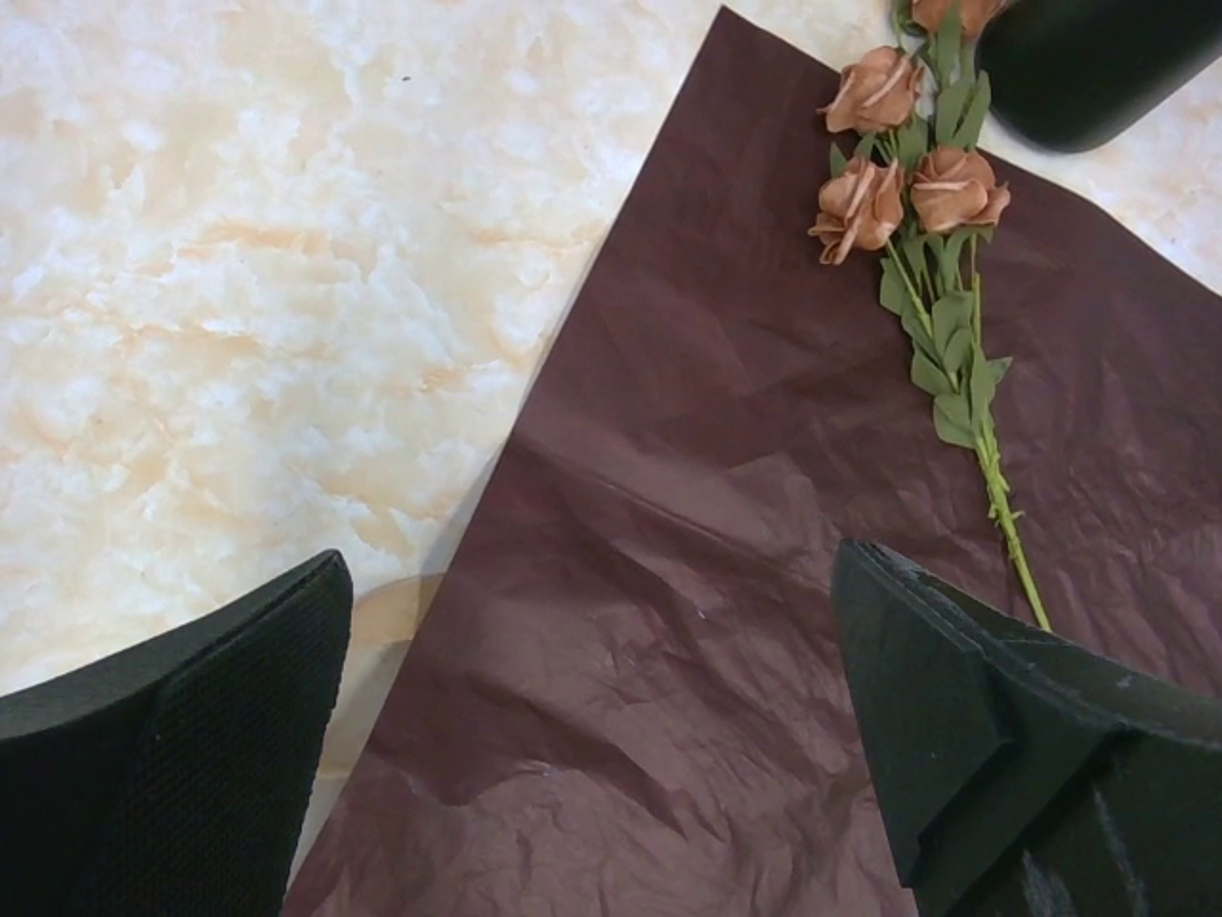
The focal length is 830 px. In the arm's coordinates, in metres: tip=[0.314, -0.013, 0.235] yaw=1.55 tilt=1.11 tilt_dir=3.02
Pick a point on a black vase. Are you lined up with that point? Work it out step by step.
Black vase: at (1085, 58)
Where the gripper would land if lowered vertically: (500, 617)
Error right in the image ~ 0.274 m
Error up in the image ~ 0.273 m
Image right, in the arm's axes = (cos(yaw), sin(yaw)) = (cos(1.55), sin(1.55)) = (0.021, 1.000)
Image up, in the arm's axes = (-sin(yaw), cos(yaw)) = (-1.000, 0.021)
Move = error right * image right + error up * image up = 0.274 * (0.021, 1.000) + 0.273 * (-1.000, 0.021) = (-0.267, 0.280) m
Goal = tip + move = (0.314, -0.013) + (-0.267, 0.280) = (0.047, 0.267) m
Distance to move = sqrt((-0.267)**2 + 0.280**2) = 0.387 m
Lined up (within 0.02 m)? 0.387 >= 0.02, so no
